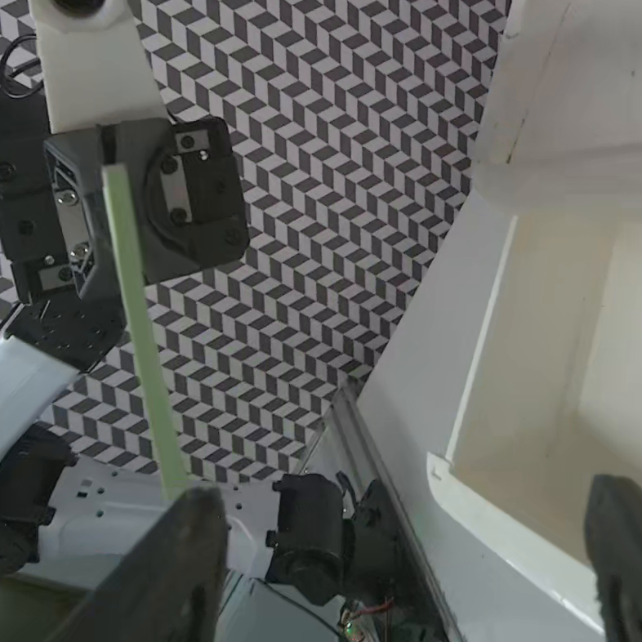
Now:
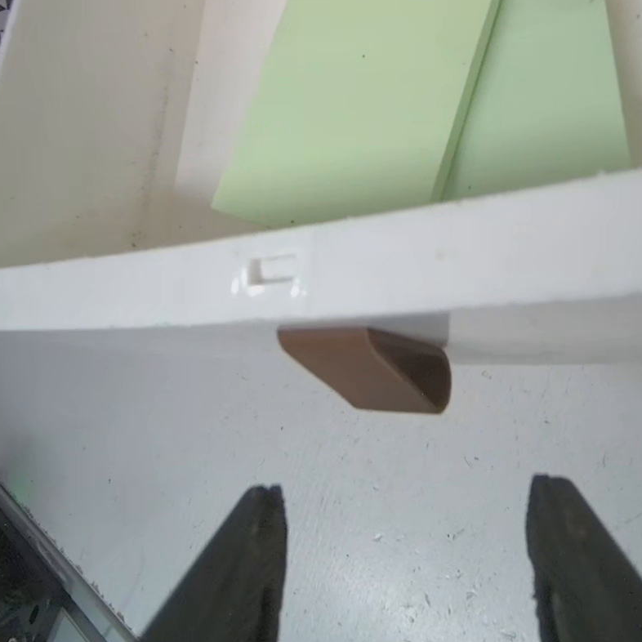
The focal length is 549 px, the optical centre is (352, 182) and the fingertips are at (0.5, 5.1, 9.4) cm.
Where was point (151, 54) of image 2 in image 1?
[571, 307]
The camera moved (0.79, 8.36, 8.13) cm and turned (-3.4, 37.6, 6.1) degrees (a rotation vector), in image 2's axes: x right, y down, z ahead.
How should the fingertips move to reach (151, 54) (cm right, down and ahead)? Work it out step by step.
In image 1: (571, 307)
Lens distortion: small, but non-square pixels can throw off triangulation
Depth by eye ≈ 19.5 cm
Right of the camera ≈ -7.2 cm
Down from the camera ≈ -4.3 cm
From the fingertips = (right, down, depth) − fingertips = (-7.2, -4.3, 19.5) − (0.5, 5.1, 9.4) = (-7.7, -9.4, 10.1) cm
If I closed now, would that point be between the fingertips? no
